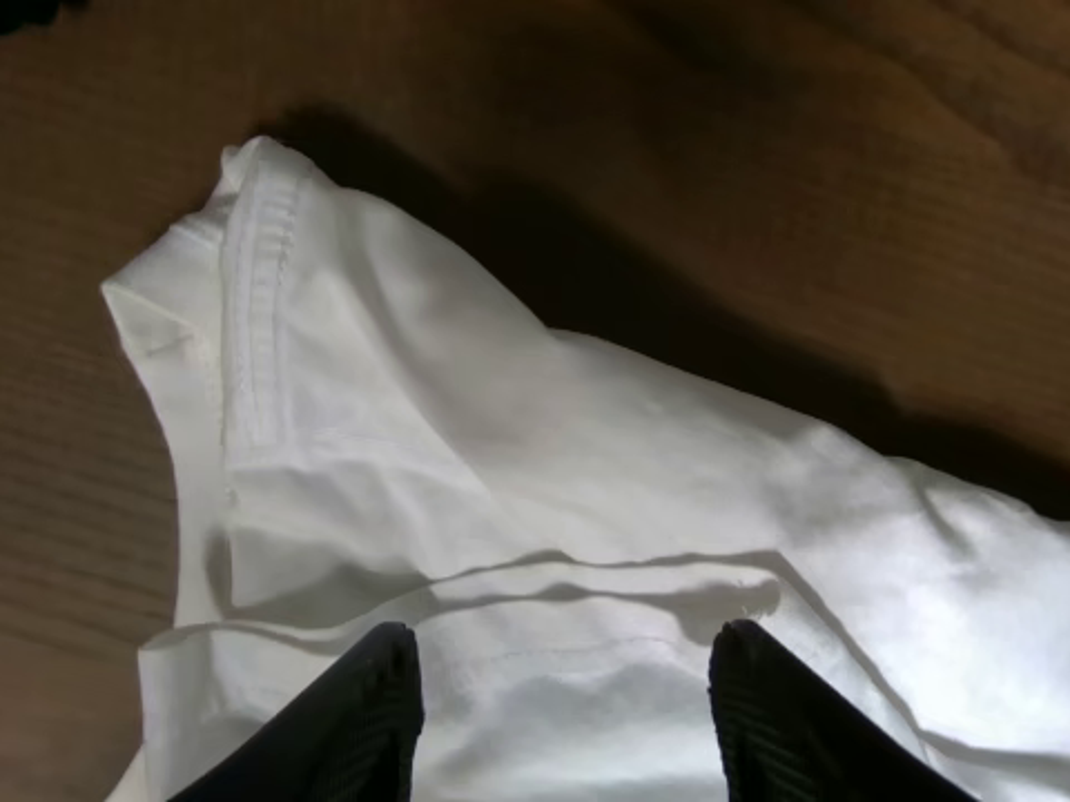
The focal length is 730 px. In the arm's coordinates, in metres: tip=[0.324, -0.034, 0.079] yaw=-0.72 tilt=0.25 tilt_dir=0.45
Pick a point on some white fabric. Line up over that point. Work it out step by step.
White fabric: pixel (464, 477)
Spot straight below the gripper: (533, 480)
Offset right in the picture ~ -0.016 m
Offset up in the picture ~ -0.001 m
Picture right, in the arm's axes = (cos(yaw), sin(yaw)) = (cos(-0.72), sin(-0.72)) = (0.752, -0.659)
Picture up, in the arm's axes = (-sin(yaw), cos(yaw)) = (0.659, 0.752)
Move = offset right * picture right + offset up * picture up = -0.016 * (0.752, -0.659) + (-0.001) * (0.659, 0.752) = (-0.013, 0.010) m
New position = tip + move = (0.324, -0.034) + (-0.013, 0.010) = (0.311, -0.024) m
Distance to move = sqrt((-0.013)**2 + 0.010**2) = 0.016 m
Lined up to begin with (within 0.02 m)? 0.016 < 0.02, so yes
